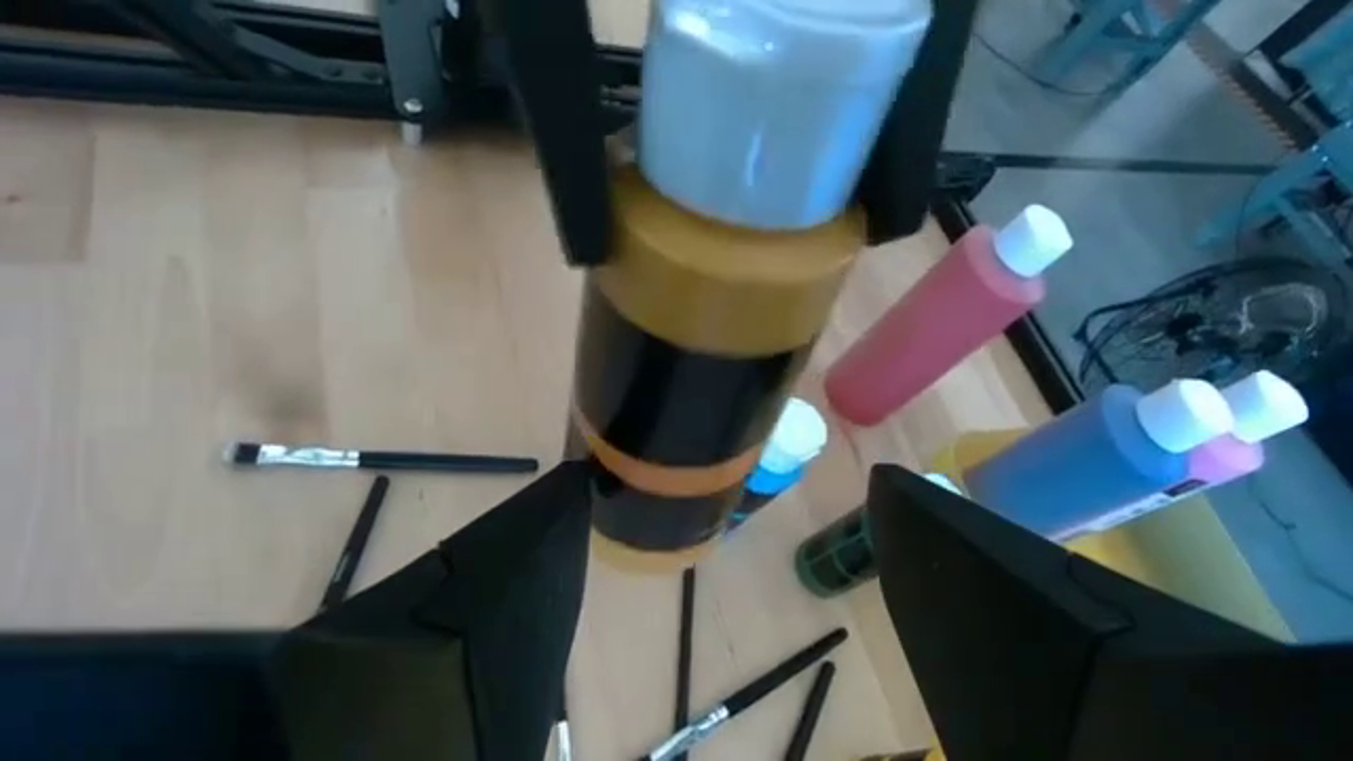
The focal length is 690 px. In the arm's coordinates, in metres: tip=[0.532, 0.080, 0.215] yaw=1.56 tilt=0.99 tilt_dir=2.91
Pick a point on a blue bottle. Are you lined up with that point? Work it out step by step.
Blue bottle: pixel (1102, 457)
Going straight down, the gripper lands at: (739, 492)
Offset right in the image: about 0.226 m
Offset up in the image: about 0.095 m
Image right, in the arm's axes = (cos(yaw), sin(yaw)) = (cos(1.56), sin(1.56)) = (0.011, 1.000)
Image up, in the arm's axes = (-sin(yaw), cos(yaw)) = (-1.000, 0.011)
Move = offset right * image right + offset up * image up = 0.226 * (0.011, 1.000) + 0.095 * (-1.000, 0.011) = (-0.093, 0.227) m
Goal = tip + move = (0.532, 0.080) + (-0.093, 0.227) = (0.439, 0.307) m
Length of the move = sqrt((-0.093)^2 + 0.227^2) = 0.245 m
Lined up (within 0.02 m)? 0.245 >= 0.02, so no
